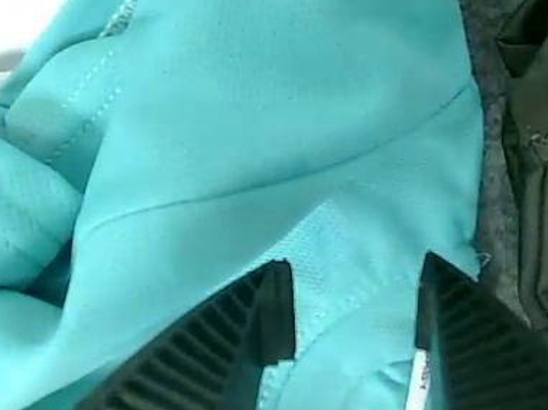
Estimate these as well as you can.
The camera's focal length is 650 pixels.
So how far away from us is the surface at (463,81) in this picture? About 0.143 m.
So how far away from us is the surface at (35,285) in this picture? About 0.147 m.
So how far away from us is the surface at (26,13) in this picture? About 0.159 m.
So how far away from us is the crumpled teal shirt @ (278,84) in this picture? About 0.124 m.
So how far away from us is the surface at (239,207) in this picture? About 0.121 m.
